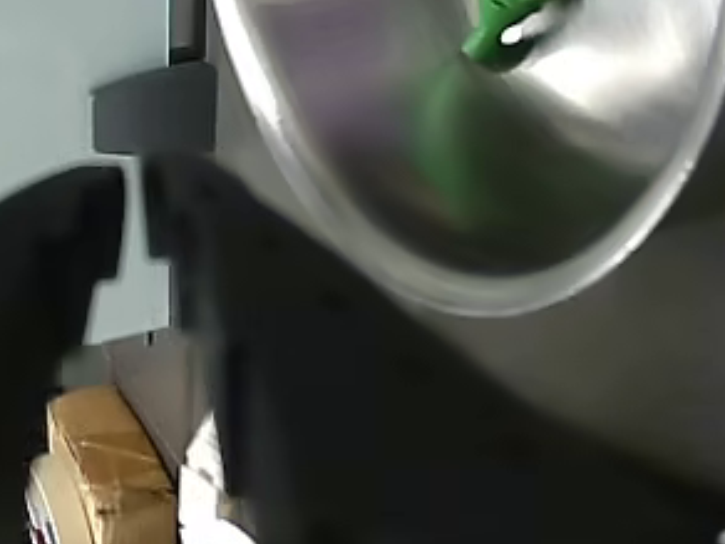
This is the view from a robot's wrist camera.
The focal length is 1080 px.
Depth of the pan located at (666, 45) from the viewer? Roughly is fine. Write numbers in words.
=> Thirty centimetres
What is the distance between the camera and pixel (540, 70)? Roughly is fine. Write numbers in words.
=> Thirty-three centimetres
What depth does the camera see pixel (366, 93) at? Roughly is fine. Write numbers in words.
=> Thirty-three centimetres
